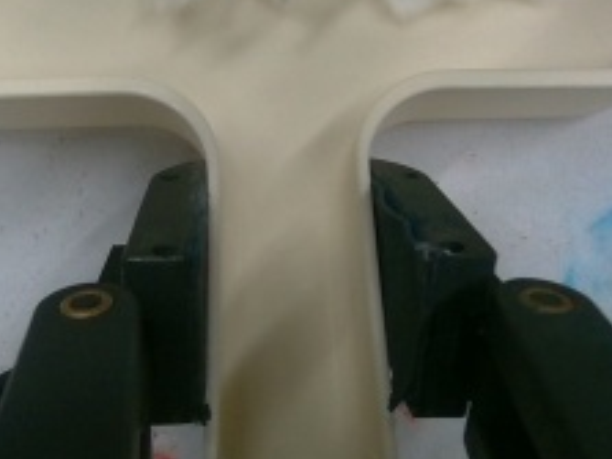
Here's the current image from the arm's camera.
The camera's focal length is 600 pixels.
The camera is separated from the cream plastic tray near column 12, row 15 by 10.9 centimeters.
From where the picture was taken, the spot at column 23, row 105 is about 9.3 centimeters away.
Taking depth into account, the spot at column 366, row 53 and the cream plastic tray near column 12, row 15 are 6.7 centimeters apart.
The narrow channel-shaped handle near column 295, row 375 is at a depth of 10.1 centimeters.
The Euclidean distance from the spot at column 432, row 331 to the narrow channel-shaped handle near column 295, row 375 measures 3.2 centimeters.
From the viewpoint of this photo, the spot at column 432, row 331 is 7.8 centimeters away.
